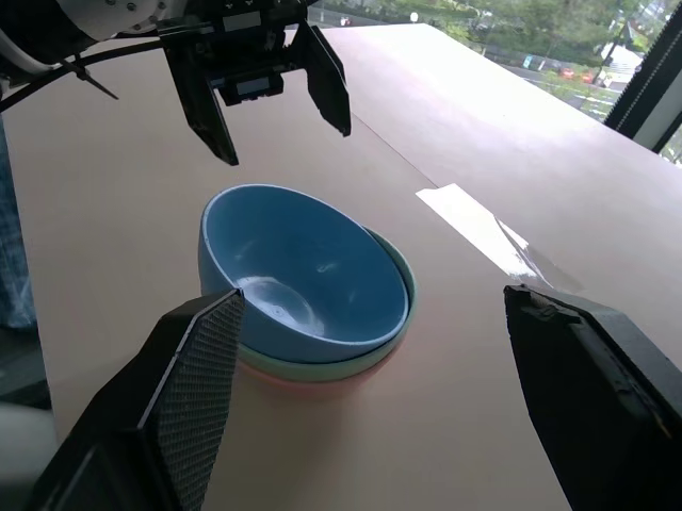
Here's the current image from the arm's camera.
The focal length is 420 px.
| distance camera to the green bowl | 9 inches |
